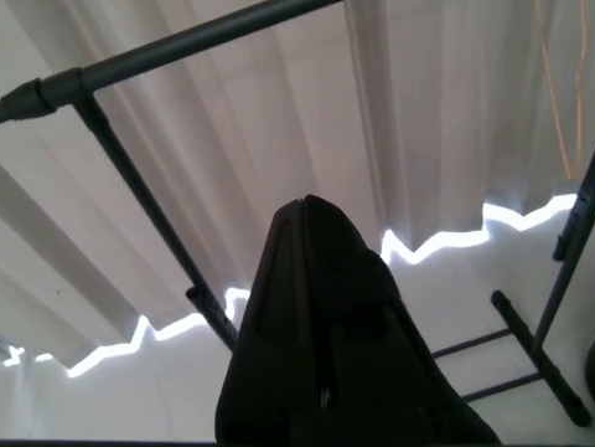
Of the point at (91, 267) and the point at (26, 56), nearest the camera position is the point at (26, 56).
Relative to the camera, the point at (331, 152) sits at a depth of 105 cm.
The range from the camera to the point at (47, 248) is 105 cm.
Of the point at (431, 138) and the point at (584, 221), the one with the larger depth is the point at (431, 138).
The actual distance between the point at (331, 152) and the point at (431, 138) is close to 28 cm.
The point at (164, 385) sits 134 cm from the camera.
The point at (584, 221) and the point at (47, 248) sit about 124 cm from each other.
